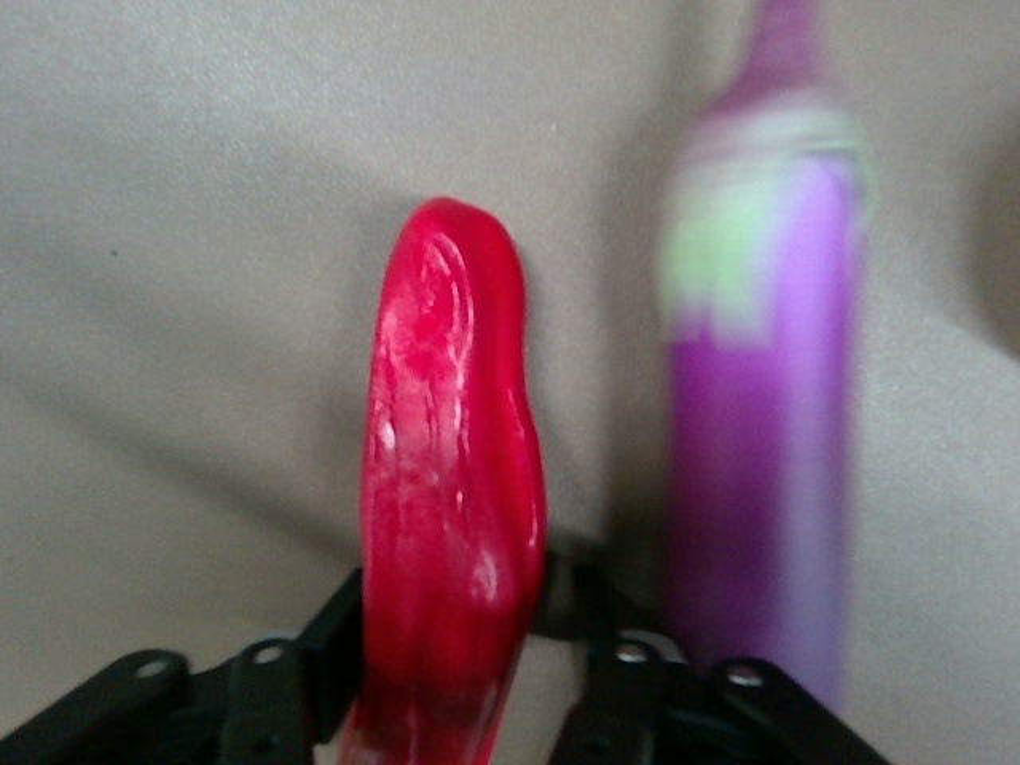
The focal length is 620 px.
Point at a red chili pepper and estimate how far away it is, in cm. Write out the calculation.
Pixel: (451, 469)
Edge pixels: (363, 479), (542, 492)
Span in pixels = √((542 - 363)² + (492 - 479)²) = 179 px
True span ≈ 3.5 cm
Distance = focal length · true span / span in pixels = 620 · 3.5 / 179 = 12.1 cm
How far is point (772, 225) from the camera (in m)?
0.122
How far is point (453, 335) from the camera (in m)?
0.113
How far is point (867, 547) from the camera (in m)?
0.152
